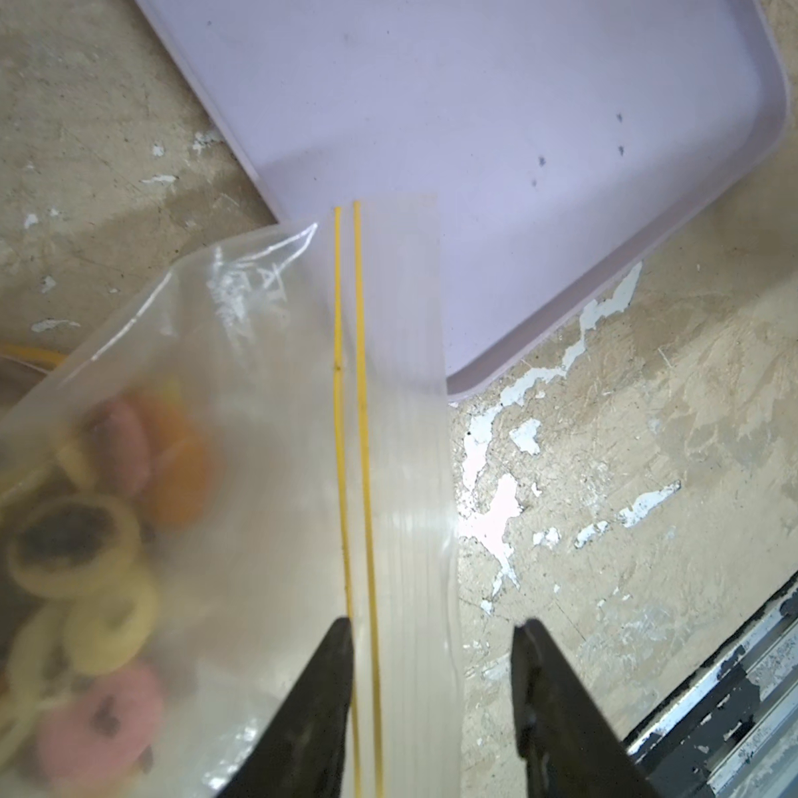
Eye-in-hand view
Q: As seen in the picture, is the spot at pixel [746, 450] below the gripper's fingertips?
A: No.
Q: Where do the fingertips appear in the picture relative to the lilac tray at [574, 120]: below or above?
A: In the picture, the fingertips are below the lilac tray at [574, 120].
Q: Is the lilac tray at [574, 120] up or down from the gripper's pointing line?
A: Shift up.
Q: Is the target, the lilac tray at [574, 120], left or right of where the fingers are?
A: Should be right.
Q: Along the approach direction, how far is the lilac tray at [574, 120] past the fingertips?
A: 17.9 centimetres.
